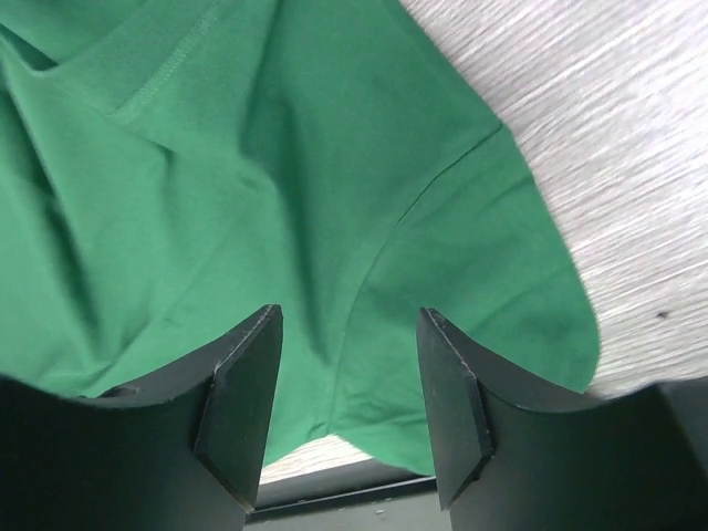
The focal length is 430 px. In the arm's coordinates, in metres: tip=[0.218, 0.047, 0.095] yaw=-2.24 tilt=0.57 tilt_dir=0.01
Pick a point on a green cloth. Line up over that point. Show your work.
Green cloth: pixel (215, 159)
Spot straight below the gripper: (409, 238)
Error right in the picture ≈ -0.081 m
Error up in the picture ≈ 0.039 m
Picture right, in the arm's axes = (cos(yaw), sin(yaw)) = (cos(-2.24), sin(-2.24)) = (-0.620, -0.784)
Picture up, in the arm's axes = (-sin(yaw), cos(yaw)) = (0.784, -0.620)
Move = error right × picture right + error up × picture up = -0.081 × (-0.620, -0.784) + 0.039 × (0.784, -0.620) = (0.081, 0.039) m
Target = tip + move = (0.218, 0.047) + (0.081, 0.039) = (0.299, 0.086) m
Distance to move = √(0.081² + 0.039²) = 0.090 m
Lined up before the move (within 0.02 m)? 0.090 ≥ 0.02, so no
